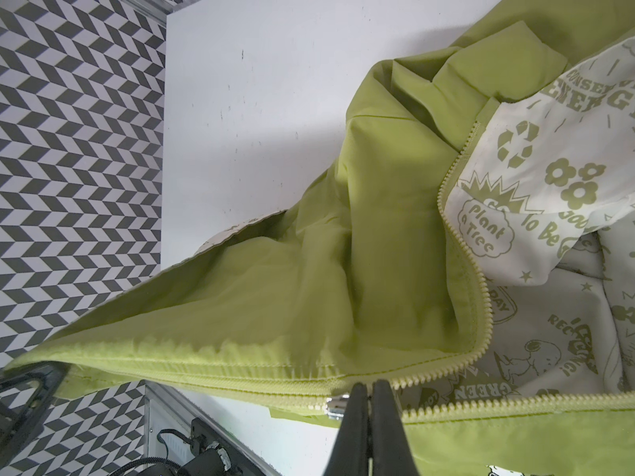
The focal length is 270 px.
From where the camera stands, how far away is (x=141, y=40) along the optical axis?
604 millimetres

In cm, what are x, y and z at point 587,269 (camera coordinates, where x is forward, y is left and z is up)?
(19.0, -22.2, -2.4)

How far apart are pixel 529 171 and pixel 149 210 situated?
74.0 cm

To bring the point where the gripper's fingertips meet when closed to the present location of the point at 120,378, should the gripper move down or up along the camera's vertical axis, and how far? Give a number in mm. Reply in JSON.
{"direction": "down", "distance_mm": 55}

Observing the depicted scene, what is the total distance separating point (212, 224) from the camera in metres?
0.508

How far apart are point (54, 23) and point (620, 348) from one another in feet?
2.819

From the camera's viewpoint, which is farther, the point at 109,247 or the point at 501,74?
the point at 109,247

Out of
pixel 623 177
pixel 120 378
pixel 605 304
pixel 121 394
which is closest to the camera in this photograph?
pixel 623 177

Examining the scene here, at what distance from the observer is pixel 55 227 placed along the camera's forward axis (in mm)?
574

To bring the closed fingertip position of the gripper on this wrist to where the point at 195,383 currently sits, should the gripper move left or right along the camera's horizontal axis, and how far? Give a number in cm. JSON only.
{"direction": "left", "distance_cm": 8.4}

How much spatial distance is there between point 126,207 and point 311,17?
1.765ft

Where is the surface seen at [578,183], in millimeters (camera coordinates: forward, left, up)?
(158, -176, 35)

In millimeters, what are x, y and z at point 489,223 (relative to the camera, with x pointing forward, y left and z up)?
(204, -143, 12)

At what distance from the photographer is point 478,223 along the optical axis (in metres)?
0.209

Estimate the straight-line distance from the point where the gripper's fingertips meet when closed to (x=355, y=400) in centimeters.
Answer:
2.0

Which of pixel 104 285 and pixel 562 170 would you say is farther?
pixel 104 285

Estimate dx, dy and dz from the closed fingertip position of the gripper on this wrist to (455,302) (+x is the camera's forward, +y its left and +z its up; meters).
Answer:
(0.092, -0.091, 0.008)

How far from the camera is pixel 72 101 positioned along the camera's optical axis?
0.560 m

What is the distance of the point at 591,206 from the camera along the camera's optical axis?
15.3cm

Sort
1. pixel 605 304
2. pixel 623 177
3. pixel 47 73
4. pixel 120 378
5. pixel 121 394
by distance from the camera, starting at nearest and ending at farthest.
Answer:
1. pixel 623 177
2. pixel 605 304
3. pixel 120 378
4. pixel 47 73
5. pixel 121 394

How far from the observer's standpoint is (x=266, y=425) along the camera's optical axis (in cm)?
7.4

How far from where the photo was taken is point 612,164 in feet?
0.484

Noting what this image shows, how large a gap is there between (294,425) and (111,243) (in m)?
0.540

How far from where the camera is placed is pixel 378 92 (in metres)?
0.233

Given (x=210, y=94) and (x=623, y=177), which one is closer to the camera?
(x=623, y=177)

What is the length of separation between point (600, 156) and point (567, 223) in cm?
4.4

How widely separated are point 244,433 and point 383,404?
49.1 centimetres
